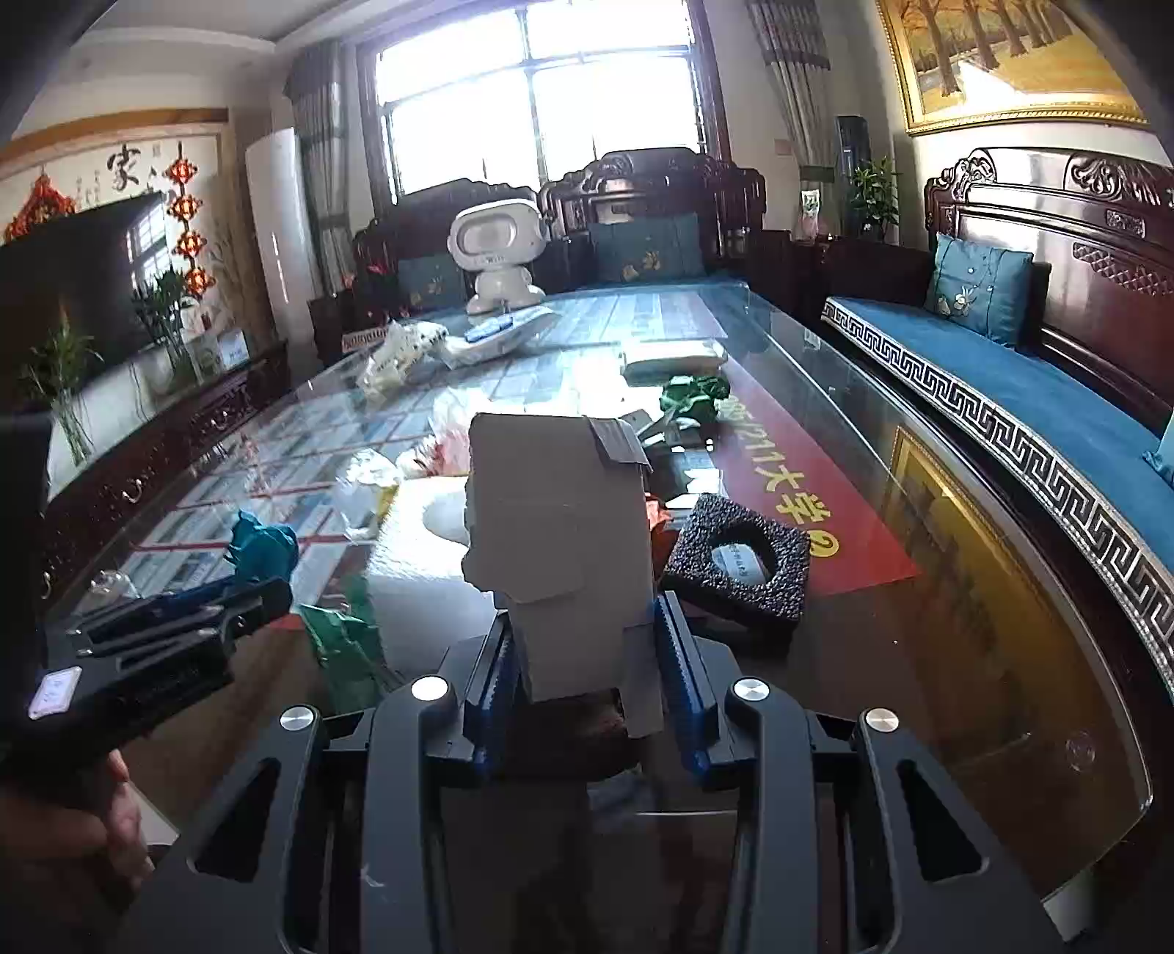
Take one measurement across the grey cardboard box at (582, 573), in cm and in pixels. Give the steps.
Physical span ≈ 4.5 cm
Endpoints: (466, 579), (650, 570)
Apparent span = √((650 - 466)² + (579 - 570)²) = 184 px
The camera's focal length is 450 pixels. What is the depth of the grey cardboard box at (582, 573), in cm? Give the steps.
Distance = focal length · physical span / apparent span = 450 · 4.5 / 184 = 11.0 cm
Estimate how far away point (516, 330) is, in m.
0.65
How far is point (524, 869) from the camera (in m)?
0.11
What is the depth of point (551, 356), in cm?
61.8
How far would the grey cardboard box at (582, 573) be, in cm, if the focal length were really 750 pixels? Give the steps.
Distance = focal length · physical span / apparent span = 750 · 4.5 / 184 = 18.3 cm
